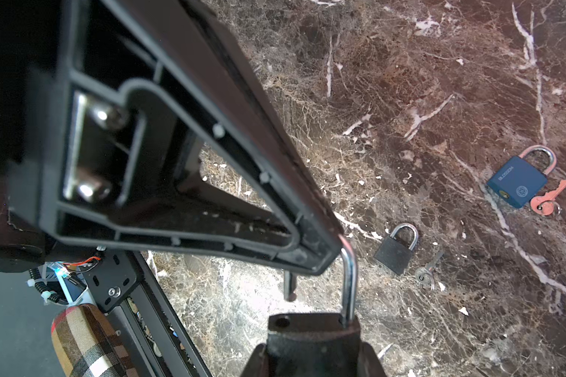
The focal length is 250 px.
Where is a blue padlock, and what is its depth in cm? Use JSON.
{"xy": [519, 180], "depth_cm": 24.4}
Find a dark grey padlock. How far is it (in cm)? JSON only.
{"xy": [393, 254], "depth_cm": 26.0}
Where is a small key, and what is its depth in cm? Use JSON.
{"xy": [542, 202], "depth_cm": 24.7}
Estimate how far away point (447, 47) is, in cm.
30.0
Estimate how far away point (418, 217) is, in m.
0.273
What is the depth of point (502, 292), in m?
0.243
